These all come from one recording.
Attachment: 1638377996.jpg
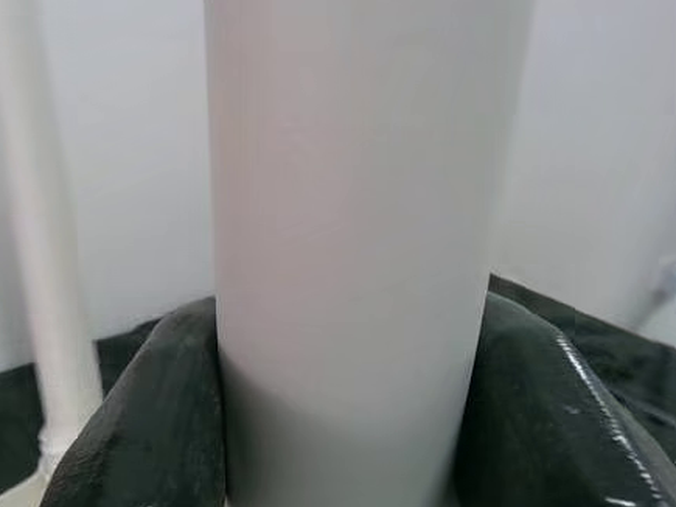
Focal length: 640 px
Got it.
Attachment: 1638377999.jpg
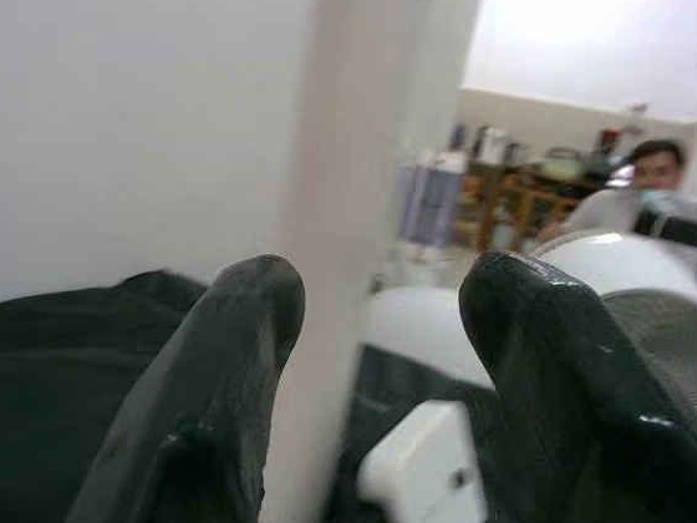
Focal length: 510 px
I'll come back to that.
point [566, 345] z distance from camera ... 66 mm
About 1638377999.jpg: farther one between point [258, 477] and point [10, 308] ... point [10, 308]
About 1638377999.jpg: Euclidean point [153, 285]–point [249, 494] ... 660 mm
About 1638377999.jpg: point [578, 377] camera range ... 63 mm
